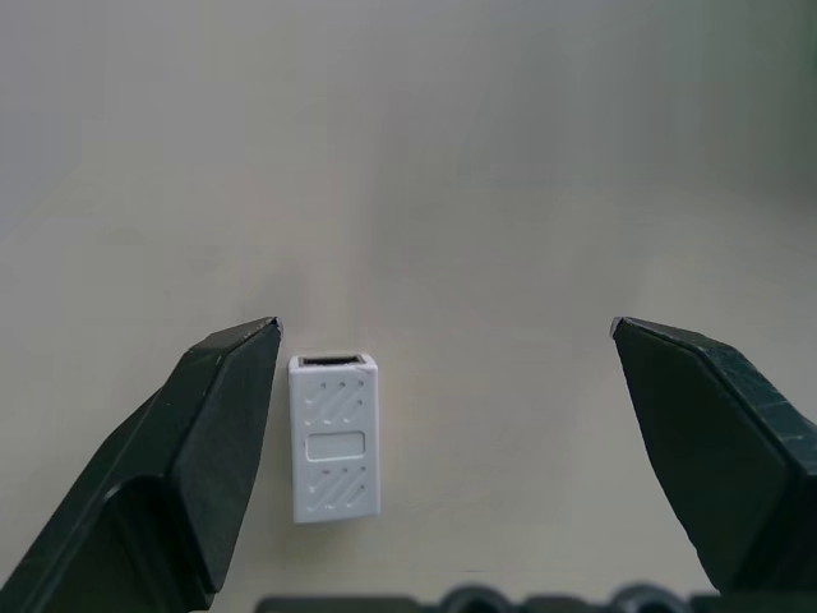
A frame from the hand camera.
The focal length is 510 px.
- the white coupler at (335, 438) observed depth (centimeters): 12
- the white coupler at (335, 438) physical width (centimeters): 2
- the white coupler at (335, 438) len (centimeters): 4
